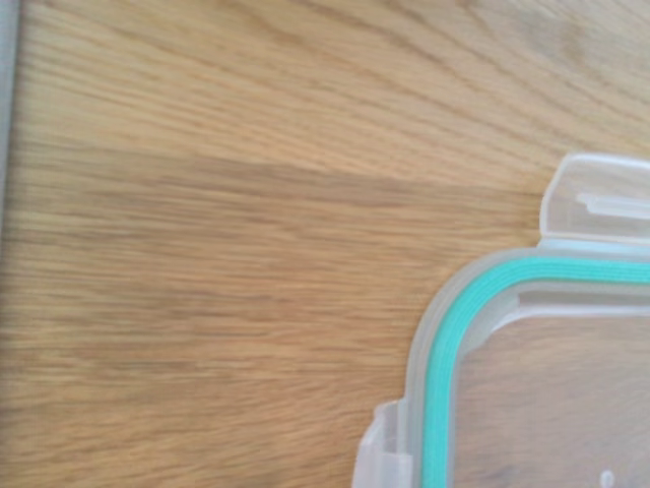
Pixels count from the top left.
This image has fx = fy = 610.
[request] Work out how far point (x=264, y=247) is from point (x=493, y=115). Measure in meters. Number only.
[reply] 0.076
[request] Point (x=142, y=404) is how far from point (x=196, y=65) (meters)? Number only.
[reply] 0.075
[request] Do you think point (x=493, y=115) or point (x=196, y=65) is closer to the camera?
[reply] point (x=196, y=65)
[request] What's the distance to point (x=264, y=247) from the camera position (meters)? Number only.
[reply] 0.143
[request] Depth of point (x=437, y=61) from the viewer (meters)? Number only.
[reply] 0.163
